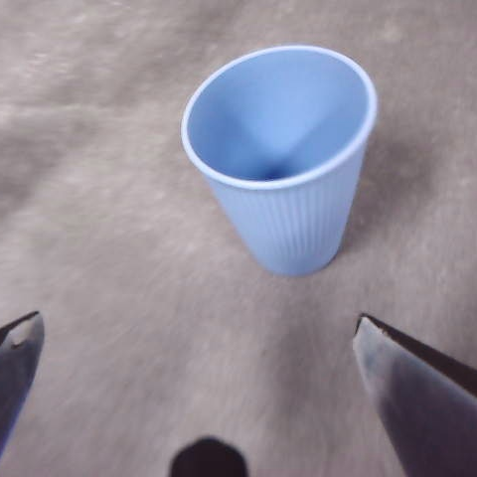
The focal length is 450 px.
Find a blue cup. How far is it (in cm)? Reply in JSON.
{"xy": [276, 128], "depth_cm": 24.8}
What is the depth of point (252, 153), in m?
0.255
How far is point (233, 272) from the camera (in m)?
0.280
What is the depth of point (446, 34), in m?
0.336
